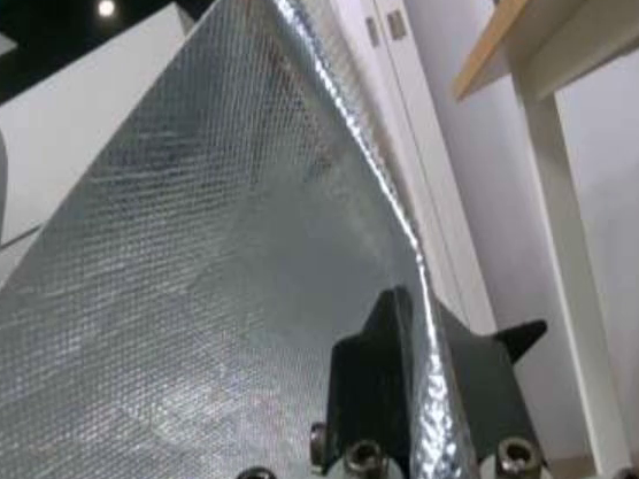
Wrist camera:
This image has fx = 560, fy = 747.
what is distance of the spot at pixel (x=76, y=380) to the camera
16.8 centimeters
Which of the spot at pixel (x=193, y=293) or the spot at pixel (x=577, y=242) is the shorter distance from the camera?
the spot at pixel (x=193, y=293)
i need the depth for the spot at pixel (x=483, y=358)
11.7 centimeters
